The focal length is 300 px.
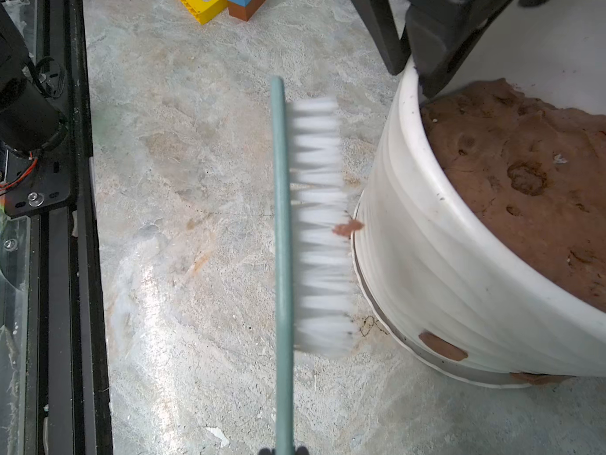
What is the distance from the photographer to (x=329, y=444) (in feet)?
0.78

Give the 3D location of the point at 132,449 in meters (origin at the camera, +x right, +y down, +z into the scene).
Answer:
(-0.143, 0.173, 0.228)

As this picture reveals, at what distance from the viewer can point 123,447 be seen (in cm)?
22.7

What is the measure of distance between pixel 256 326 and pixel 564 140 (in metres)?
0.25

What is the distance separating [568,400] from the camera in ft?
0.84

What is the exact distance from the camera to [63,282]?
26.7cm

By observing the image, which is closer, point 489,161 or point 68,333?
point 489,161

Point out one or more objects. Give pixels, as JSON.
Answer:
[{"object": "brush", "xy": [320, 224]}]

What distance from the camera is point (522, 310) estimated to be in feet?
0.37

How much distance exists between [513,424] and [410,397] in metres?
0.08

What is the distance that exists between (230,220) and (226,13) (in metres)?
0.30

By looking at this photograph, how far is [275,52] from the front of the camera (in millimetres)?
399

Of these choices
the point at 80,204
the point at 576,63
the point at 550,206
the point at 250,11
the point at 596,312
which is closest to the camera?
the point at 596,312

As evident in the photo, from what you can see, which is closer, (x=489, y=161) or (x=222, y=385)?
(x=489, y=161)

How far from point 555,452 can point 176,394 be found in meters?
0.31

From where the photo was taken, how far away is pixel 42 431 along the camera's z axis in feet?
0.74

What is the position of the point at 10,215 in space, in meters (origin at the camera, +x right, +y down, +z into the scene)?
(-0.304, -0.012, 0.278)

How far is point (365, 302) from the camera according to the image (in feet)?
0.88
